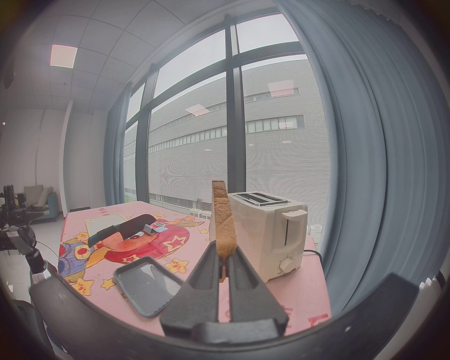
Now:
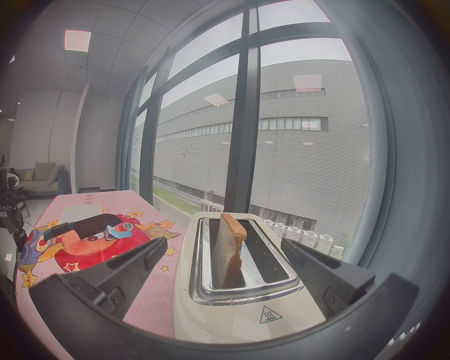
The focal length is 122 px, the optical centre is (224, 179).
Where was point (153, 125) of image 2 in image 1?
[144, 140]
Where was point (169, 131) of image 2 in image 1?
[163, 144]
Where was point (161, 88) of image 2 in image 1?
[149, 104]
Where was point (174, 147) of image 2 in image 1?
[171, 158]
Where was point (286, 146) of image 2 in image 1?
[269, 149]
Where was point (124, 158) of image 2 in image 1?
[116, 174]
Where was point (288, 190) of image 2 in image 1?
[275, 180]
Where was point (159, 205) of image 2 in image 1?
hidden
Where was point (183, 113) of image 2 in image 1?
[176, 127]
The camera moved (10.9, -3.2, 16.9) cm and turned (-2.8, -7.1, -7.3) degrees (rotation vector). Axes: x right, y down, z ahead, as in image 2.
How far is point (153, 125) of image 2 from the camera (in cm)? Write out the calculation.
In image 1: (144, 140)
Lens distortion: too large to triangulate
Depth by eye ≈ 146.0 cm
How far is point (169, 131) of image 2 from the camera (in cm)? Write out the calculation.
In image 1: (163, 144)
Lens distortion: too large to triangulate
Depth by eye ≈ 123.9 cm
